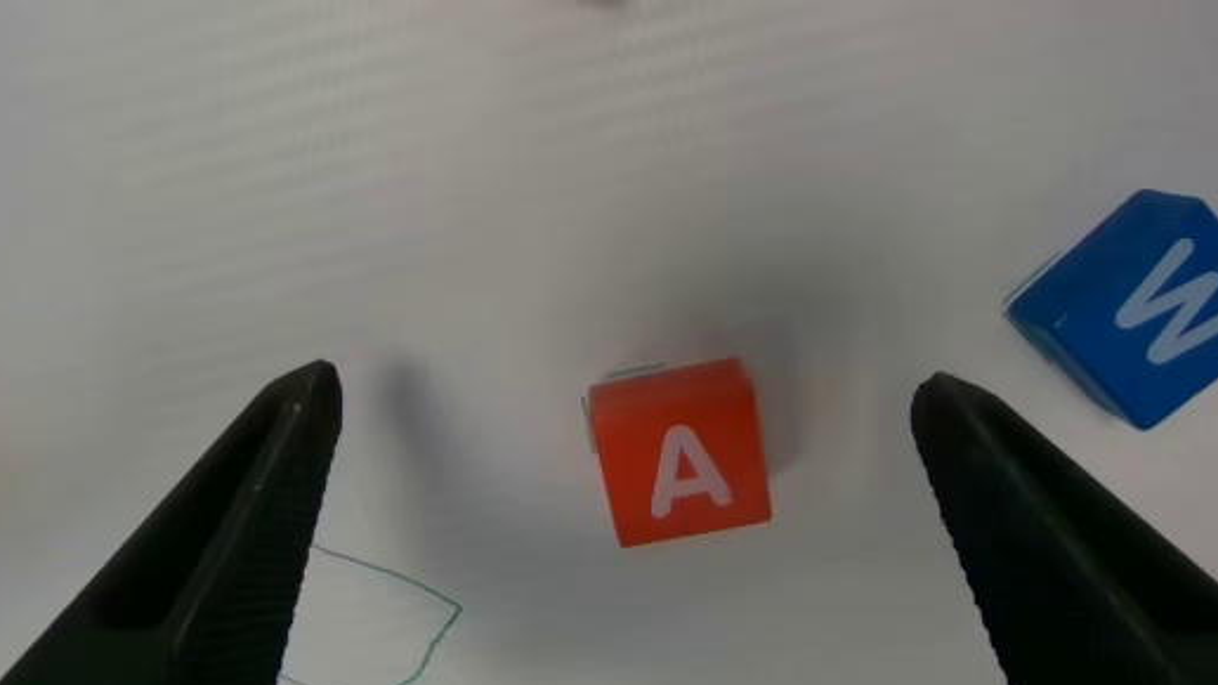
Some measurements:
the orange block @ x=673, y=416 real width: 2.8 cm
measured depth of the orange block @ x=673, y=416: 13.6 cm
